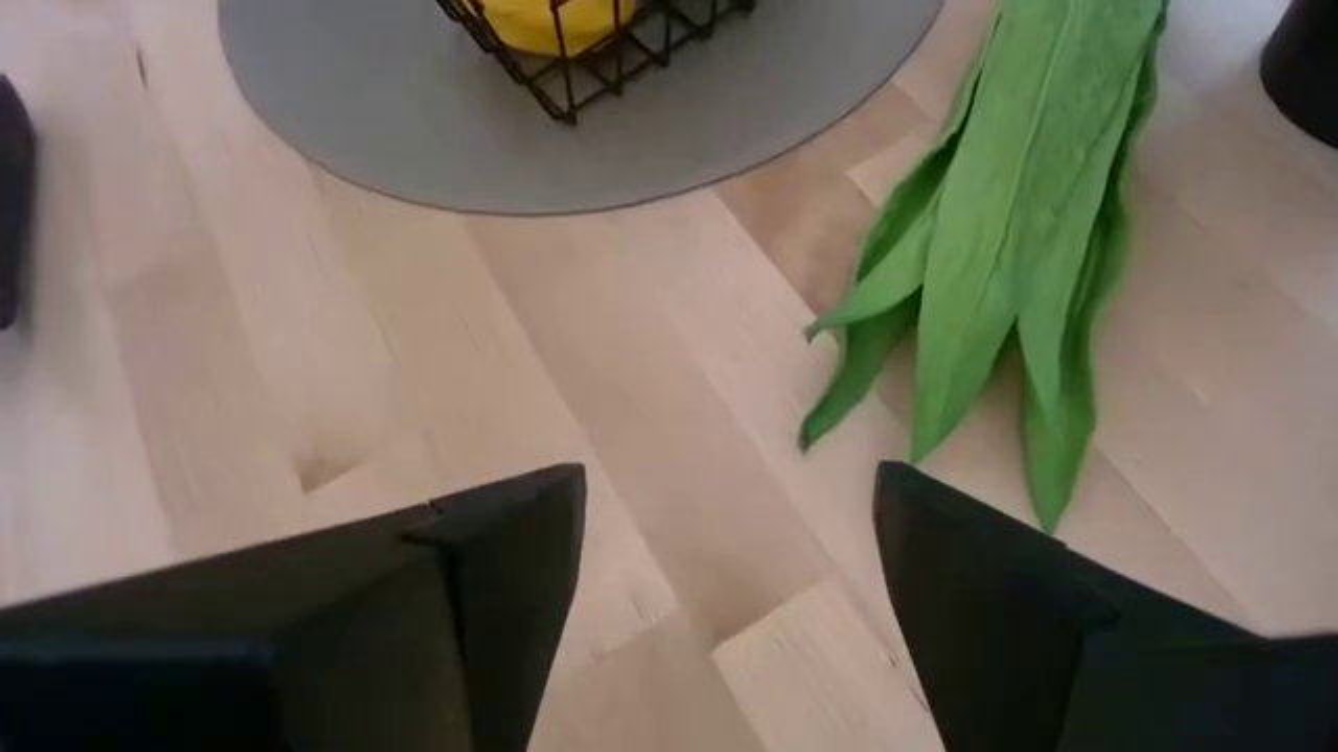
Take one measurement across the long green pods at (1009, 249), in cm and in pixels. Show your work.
Physical size ≈ 8.0 cm
Endpoints: (873, 224), (1118, 269)
Apparent size = √((1118 - 873)² + (269 - 224)²) = 249 px
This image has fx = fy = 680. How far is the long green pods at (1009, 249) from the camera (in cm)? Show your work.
Depth = focal length · physical size / apparent size = 680 · 8.0 / 249 = 21.8 cm
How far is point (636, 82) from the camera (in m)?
0.30
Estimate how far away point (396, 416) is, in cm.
24.4
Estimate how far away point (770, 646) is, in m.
0.20
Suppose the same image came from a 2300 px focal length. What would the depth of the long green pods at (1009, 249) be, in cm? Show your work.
Depth = focal length · physical size / apparent size = 2300 · 8.0 / 249 = 73.9 cm
